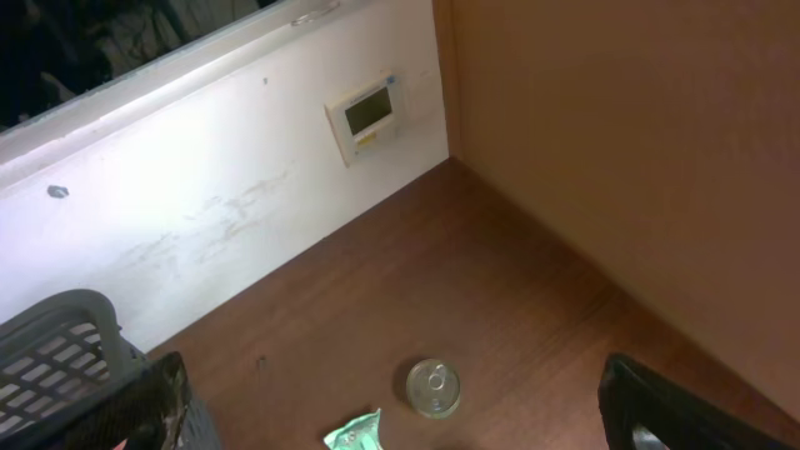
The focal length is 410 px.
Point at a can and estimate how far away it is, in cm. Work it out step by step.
Position in the image: (433, 386)
Edge pixels: (430, 359), (434, 418)
Span in the image = √((434 - 430)² + (418 - 359)²) = 59 px
True span ≈ 7.8 cm
Depth = focal length · true span / span in the image = 410 · 7.8 / 59 = 54.2 cm
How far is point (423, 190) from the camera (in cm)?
82.6
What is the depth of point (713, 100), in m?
0.37
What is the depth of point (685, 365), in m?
0.56
